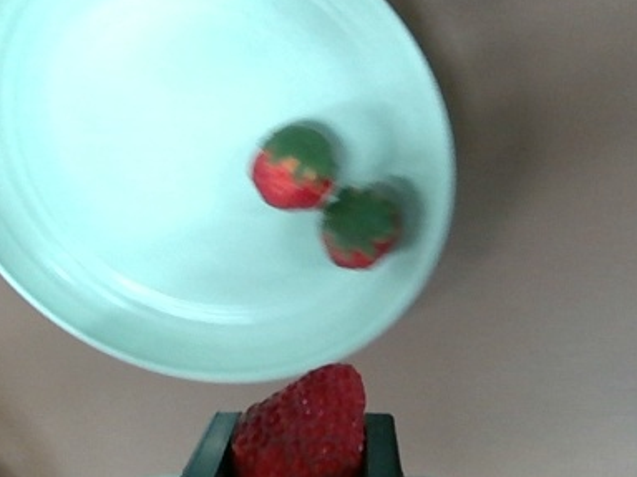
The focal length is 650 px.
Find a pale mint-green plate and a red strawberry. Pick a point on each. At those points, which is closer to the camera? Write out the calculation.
Pale mint-green plate: at (70, 101), depth ≈ 25.2 cm
Red strawberry: at (297, 449), depth ≈ 13.7 cm
Comparison: 13.7 < 25.2
Answer: red strawberry
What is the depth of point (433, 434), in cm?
32.2
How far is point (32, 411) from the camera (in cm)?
34.6
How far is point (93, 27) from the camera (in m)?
0.237
